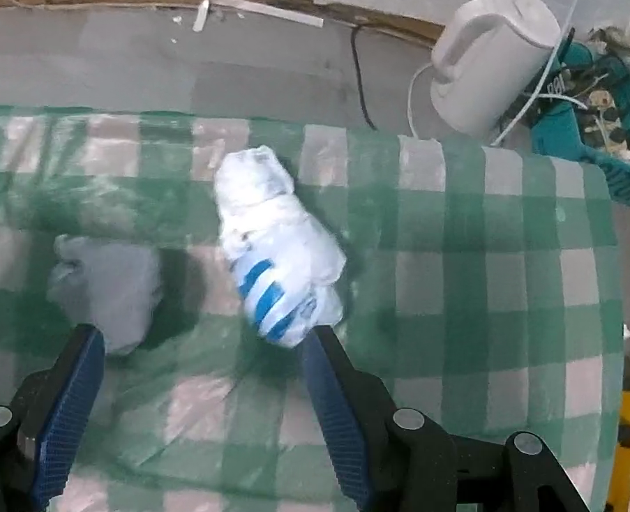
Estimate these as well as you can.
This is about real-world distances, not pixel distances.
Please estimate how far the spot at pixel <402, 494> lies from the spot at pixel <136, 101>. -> About 70 centimeters.
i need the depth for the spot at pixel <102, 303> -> About 16 centimeters.
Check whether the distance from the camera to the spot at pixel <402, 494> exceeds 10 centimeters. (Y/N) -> N.
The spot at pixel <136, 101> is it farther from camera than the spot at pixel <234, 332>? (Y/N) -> Y.
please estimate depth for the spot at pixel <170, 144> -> About 22 centimeters.
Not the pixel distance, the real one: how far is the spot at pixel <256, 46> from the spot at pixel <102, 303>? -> About 66 centimeters.
